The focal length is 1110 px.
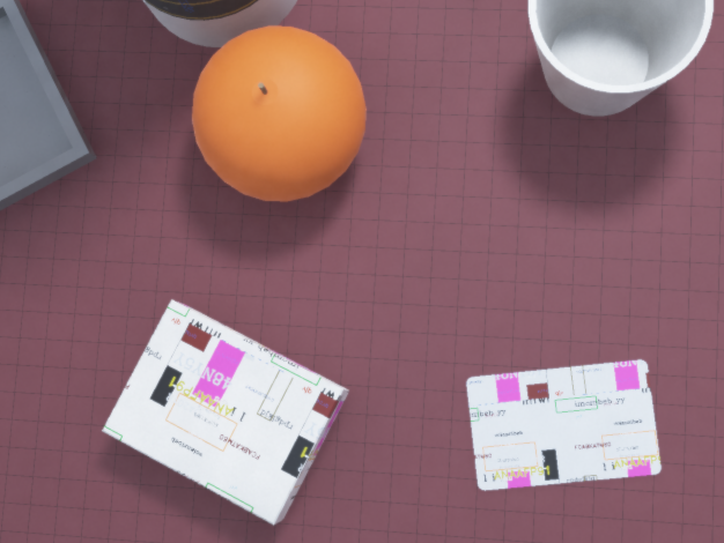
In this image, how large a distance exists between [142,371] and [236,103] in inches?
5.33

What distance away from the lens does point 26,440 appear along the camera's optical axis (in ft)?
1.816

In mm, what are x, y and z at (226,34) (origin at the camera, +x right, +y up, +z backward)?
(-67, 118, -551)

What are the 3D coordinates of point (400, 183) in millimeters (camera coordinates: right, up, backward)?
(19, 44, -552)

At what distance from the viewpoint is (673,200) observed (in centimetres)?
53.8

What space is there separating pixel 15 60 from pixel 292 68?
0.572ft

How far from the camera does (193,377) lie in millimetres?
521

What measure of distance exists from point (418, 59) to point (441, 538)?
0.776ft

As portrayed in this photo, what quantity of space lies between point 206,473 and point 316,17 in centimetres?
23.5

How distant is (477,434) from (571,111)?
16.5cm

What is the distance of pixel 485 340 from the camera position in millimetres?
538

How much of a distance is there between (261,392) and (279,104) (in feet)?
0.439

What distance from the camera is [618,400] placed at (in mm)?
528

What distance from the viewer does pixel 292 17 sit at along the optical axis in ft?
1.865

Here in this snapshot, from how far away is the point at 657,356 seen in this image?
53.0 centimetres

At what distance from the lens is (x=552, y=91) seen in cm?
54.7

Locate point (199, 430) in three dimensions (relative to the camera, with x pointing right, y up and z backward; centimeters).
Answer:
(-7.6, -7.4, -51.8)

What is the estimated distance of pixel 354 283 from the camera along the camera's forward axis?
1.798ft
